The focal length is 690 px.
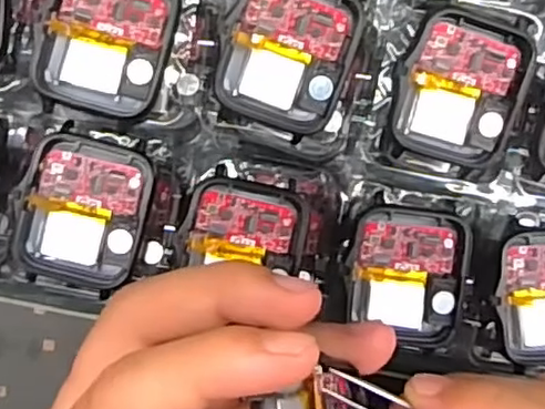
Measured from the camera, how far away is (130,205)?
8.32 inches

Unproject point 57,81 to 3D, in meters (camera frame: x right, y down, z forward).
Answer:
(-0.063, -0.036, 0.203)

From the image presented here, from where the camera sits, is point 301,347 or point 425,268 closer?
point 301,347

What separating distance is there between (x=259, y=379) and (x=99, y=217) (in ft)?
0.30

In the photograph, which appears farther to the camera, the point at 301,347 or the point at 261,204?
the point at 261,204

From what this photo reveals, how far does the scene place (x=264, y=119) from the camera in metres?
0.21

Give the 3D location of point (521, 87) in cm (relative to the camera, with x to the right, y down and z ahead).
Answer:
(7.4, -3.5, 20.7)

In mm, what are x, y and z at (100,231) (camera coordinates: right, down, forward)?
(-53, 8, 212)

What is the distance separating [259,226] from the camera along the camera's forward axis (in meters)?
0.21

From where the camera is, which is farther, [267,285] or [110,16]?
[110,16]

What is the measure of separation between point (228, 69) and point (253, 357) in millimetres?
95

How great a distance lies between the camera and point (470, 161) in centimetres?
21.5

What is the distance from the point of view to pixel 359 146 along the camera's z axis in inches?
8.91

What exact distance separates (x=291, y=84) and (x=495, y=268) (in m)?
0.09

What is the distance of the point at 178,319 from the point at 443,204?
0.10 m

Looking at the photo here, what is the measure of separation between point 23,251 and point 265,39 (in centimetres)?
9.7

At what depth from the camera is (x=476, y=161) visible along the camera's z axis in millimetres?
214

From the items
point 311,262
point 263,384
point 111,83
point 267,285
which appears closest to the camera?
point 263,384

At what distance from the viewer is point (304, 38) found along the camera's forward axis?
204mm

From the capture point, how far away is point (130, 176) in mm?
209

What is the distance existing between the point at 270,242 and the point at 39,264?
71 millimetres

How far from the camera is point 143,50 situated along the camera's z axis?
0.660 feet

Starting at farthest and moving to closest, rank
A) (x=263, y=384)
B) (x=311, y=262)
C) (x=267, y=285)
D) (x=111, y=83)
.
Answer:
(x=311, y=262), (x=111, y=83), (x=267, y=285), (x=263, y=384)
